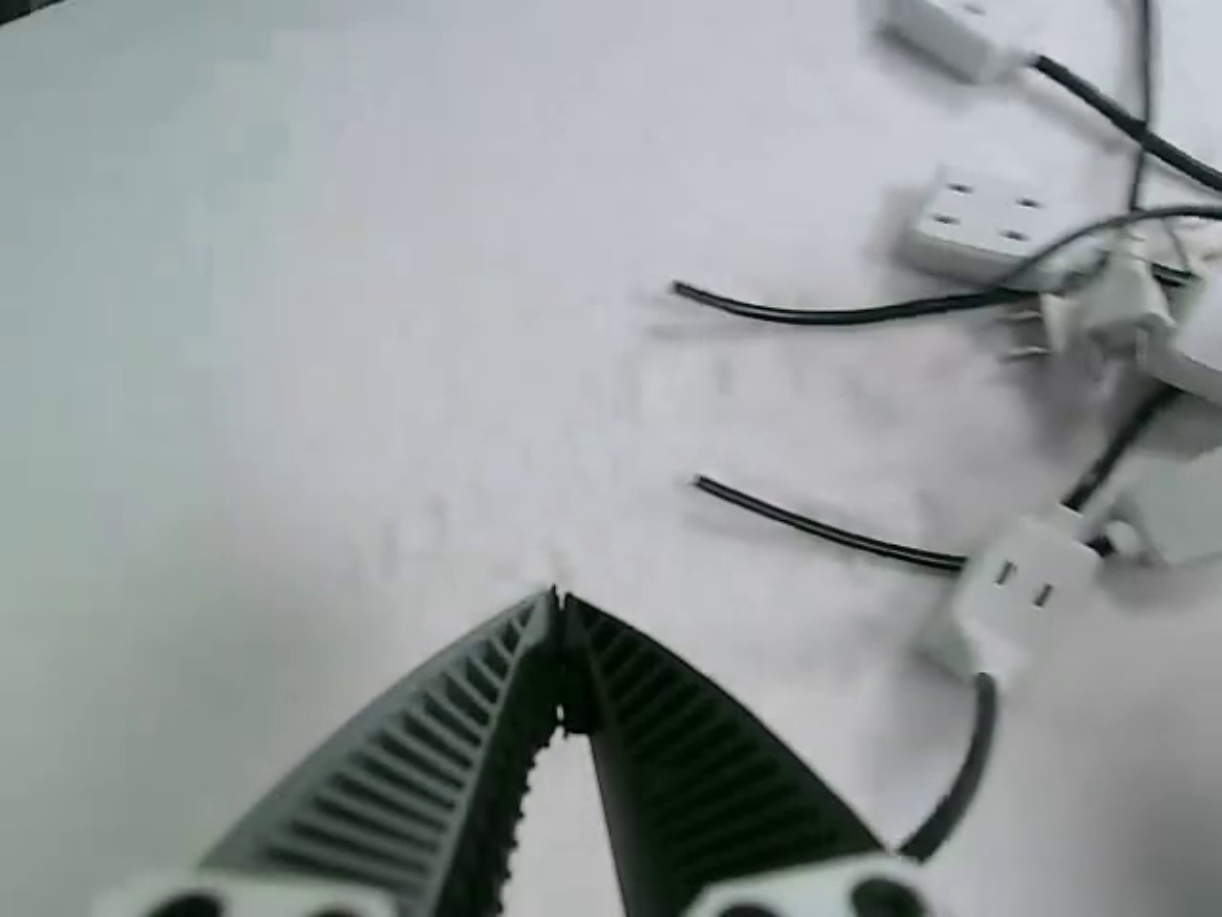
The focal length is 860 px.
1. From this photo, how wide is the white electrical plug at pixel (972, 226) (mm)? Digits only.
38
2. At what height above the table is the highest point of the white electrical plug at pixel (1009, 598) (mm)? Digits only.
18
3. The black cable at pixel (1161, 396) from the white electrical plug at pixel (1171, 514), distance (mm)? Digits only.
45
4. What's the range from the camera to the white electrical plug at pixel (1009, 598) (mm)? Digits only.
249
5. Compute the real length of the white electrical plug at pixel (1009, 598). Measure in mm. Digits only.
59
